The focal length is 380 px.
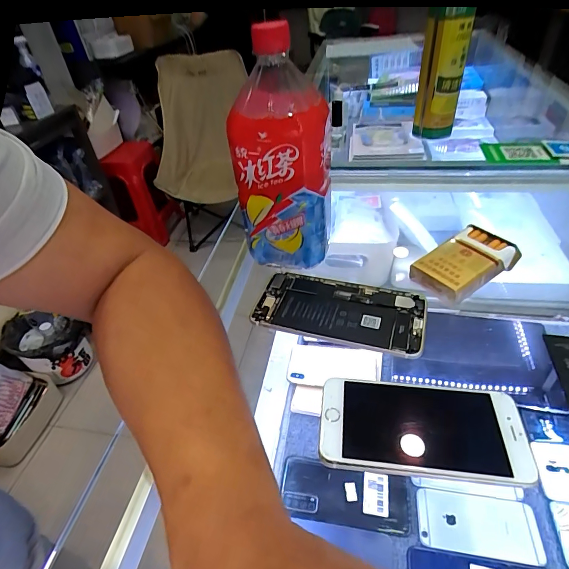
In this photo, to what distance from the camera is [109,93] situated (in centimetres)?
187.1

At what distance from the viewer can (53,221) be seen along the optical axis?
0.837ft

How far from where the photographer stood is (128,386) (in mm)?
257

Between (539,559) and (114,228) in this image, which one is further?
(539,559)

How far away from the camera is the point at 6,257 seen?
0.806ft

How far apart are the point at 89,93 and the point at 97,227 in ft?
6.012

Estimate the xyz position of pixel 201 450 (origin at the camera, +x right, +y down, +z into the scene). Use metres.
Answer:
(-0.044, 0.089, 0.203)

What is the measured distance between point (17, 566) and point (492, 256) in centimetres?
82.6

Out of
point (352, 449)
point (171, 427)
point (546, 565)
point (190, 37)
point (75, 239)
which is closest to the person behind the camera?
point (171, 427)

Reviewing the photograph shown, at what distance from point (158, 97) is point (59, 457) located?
1.683 meters

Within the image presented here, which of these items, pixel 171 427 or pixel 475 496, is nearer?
pixel 171 427

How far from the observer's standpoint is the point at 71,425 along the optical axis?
4.280ft

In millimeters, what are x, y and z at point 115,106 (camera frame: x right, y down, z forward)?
(-838, -882, 1880)

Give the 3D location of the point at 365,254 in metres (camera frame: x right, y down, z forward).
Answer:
(0.152, -0.056, 0.708)

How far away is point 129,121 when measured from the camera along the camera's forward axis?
1963mm

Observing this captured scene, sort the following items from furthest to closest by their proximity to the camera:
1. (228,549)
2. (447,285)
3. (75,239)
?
1. (447,285)
2. (75,239)
3. (228,549)

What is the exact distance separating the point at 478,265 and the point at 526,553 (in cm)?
34.4

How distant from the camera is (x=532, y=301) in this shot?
0.698m

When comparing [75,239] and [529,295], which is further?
[529,295]

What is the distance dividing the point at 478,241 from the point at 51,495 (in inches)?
54.50

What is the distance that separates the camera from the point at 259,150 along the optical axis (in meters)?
0.327

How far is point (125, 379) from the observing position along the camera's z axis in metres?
0.259

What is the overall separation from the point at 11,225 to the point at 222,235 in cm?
174.6
